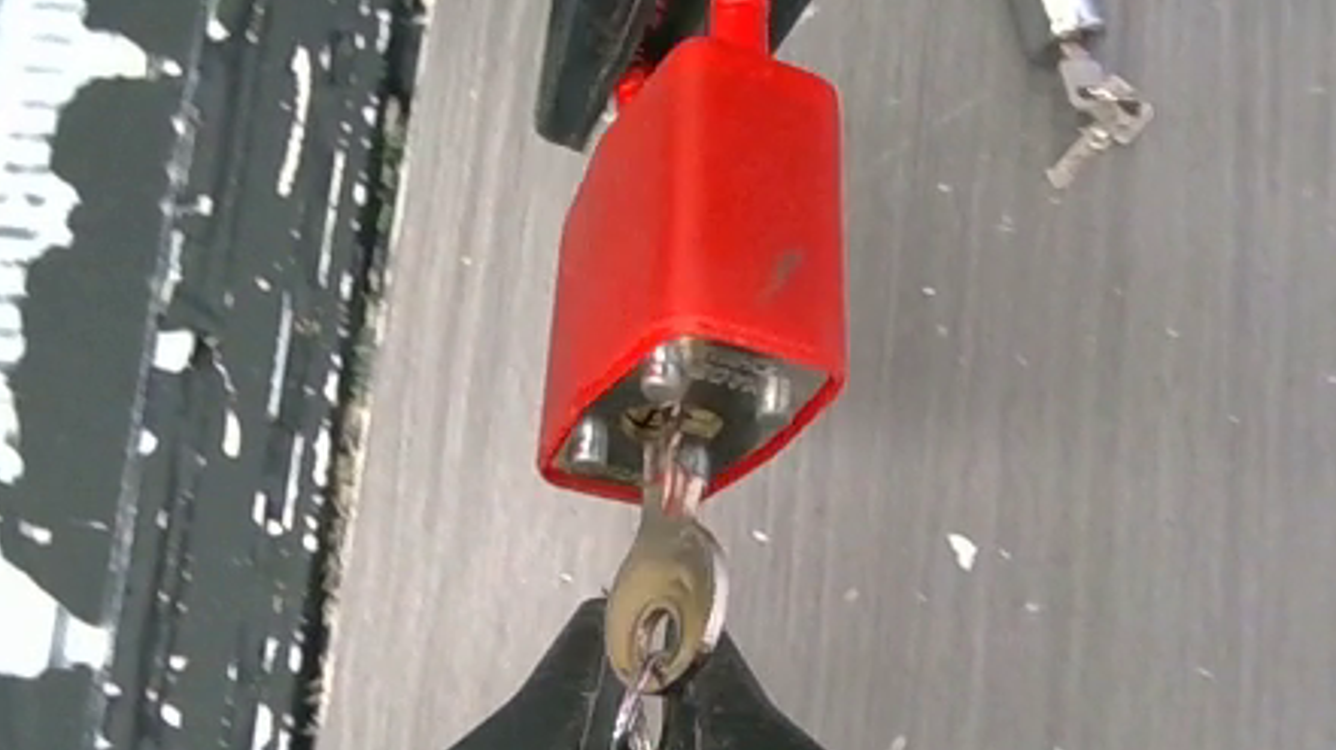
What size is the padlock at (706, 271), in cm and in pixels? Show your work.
Actual size ≈ 3.5 cm
Edge pixels: (689, 436), (731, 43)
Apparent size = √((731 - 689)² + (436 - 43)²) = 395 px
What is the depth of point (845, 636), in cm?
36.9
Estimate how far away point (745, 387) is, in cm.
9.9
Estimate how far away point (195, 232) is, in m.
0.382
